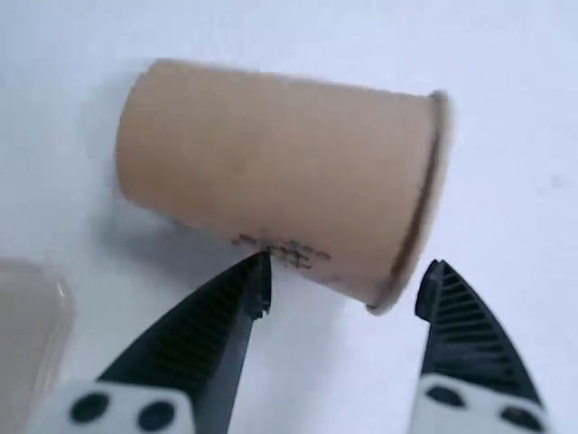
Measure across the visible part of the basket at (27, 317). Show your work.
True span ≈ 5.2 cm
Edges: (36, 265), (36, 405)
Apparent span = 405 - 265 = 140 px
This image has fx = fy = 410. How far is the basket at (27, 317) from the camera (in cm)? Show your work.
Distance = focal length * true span / apparent span = 410 * 5.2 / 140 = 15.2 cm
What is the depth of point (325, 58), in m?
0.19
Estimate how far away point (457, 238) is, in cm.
18.2
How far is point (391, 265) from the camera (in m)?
0.12
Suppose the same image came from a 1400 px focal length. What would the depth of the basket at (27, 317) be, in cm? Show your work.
Distance = focal length * true span / apparent span = 1400 * 5.2 / 140 = 52.0 cm
